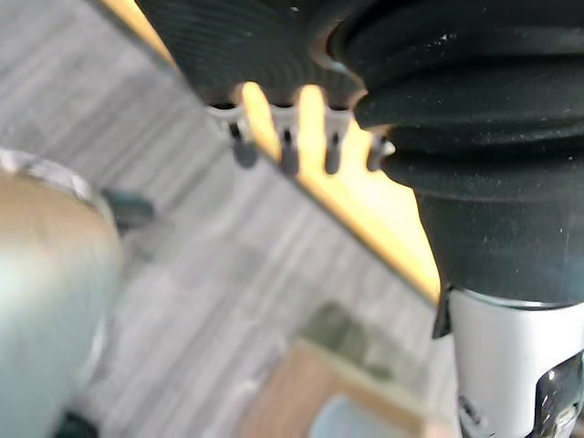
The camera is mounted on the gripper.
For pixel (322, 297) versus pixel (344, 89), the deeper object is pixel (322, 297).
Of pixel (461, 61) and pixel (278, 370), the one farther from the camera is pixel (278, 370).
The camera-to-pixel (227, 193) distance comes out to 56.4 centimetres.
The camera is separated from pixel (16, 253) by 12.4 centimetres.
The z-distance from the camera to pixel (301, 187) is 63.5 centimetres.
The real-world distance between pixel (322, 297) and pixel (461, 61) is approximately 65.4 centimetres.
